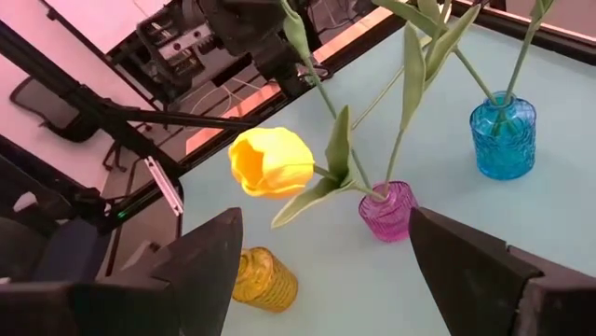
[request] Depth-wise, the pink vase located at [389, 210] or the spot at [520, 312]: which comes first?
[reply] spot at [520, 312]
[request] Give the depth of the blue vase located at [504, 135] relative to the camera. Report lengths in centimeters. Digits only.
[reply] 32.9
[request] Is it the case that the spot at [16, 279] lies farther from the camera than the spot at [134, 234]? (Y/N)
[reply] N
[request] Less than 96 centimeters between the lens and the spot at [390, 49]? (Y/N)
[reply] Y
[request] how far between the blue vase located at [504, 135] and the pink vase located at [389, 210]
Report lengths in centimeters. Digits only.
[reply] 14.9
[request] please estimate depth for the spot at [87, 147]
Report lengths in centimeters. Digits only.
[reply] 320.4
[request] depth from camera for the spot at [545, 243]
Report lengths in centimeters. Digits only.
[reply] 31.8
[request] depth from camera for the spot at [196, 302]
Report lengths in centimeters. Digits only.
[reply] 6.8
